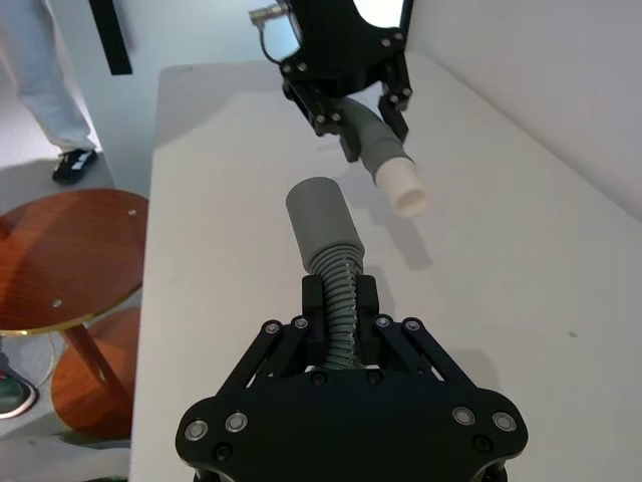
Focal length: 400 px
how far away is the spot at pixel x=82, y=289 from the camera in this shot
Answer in millimeters. Digits only.
746
Which one's further back, the spot at pixel x=212, y=108 or the spot at pixel x=183, y=174?
spot at pixel x=212, y=108
Less than 900 mm between the lens and the spot at pixel x=201, y=204?
Yes
How far away from the viewer does the spot at pixel x=93, y=457 sit in millimeters? Digits only.
747
Report the depth value at the spot at pixel x=540, y=129. Answer in millimeters. Digits only.
569
Is the spot at pixel x=501, y=17 less than 300 mm away from where the picture was taken?
No
What's the distance between the spot at pixel x=82, y=289 and the spot at pixel x=183, y=174 in millimeters? Digits only.
440
